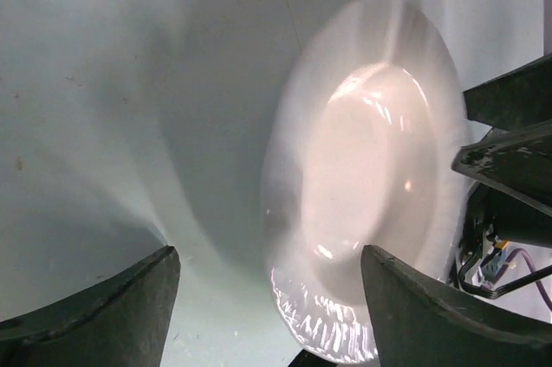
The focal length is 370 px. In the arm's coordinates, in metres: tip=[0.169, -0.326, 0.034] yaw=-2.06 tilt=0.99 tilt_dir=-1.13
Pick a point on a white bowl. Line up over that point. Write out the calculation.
White bowl: at (361, 186)
Spot straight below the gripper: (223, 240)
Gap right in the image ≈ 0.093 m
Gap up in the image ≈ 0.019 m
Image right, in the arm's axes = (cos(yaw), sin(yaw)) = (cos(-2.06), sin(-2.06)) = (-0.470, -0.883)
Image up, in the arm's axes = (-sin(yaw), cos(yaw)) = (0.883, -0.470)
Move = gap right * image right + gap up * image up = 0.093 * (-0.470, -0.883) + 0.019 * (0.883, -0.470) = (-0.027, -0.091) m
New position = tip + move = (0.169, -0.326) + (-0.027, -0.091) = (0.142, -0.417) m
Distance to move = sqrt((-0.027)^2 + (-0.091)^2) = 0.095 m
Lined up already (within 0.02 m)? 0.095 >= 0.02, so no
